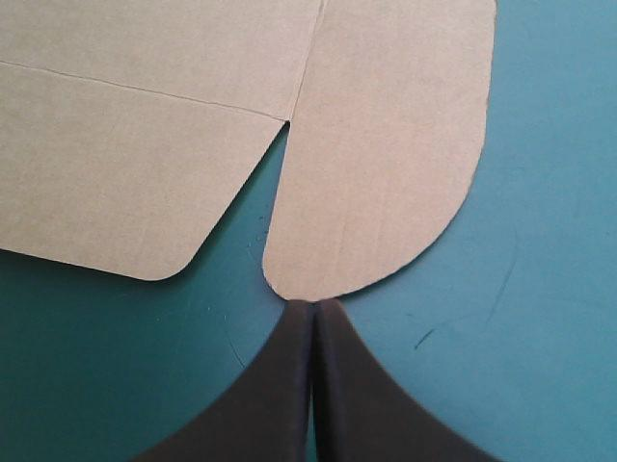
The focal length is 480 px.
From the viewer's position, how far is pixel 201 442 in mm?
62

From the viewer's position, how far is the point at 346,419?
7.0 centimetres

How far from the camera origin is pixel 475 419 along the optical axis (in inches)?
6.58

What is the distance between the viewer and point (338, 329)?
3.95 inches

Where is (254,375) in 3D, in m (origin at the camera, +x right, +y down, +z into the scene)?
(-0.009, 0.029, 0.083)

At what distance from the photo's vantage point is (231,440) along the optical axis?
0.207ft

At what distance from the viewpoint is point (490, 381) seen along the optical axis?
0.171 metres

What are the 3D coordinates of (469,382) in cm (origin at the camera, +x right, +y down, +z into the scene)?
(5.8, 6.2, 17.2)

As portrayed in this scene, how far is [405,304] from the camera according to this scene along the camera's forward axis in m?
0.184

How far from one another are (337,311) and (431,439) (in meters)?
0.047

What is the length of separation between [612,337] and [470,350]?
50 millimetres

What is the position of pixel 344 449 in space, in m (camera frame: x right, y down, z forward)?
(0.005, 0.031, 0.061)

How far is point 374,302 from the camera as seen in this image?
185mm

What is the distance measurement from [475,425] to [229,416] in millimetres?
127

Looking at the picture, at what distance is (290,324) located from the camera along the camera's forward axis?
0.102m
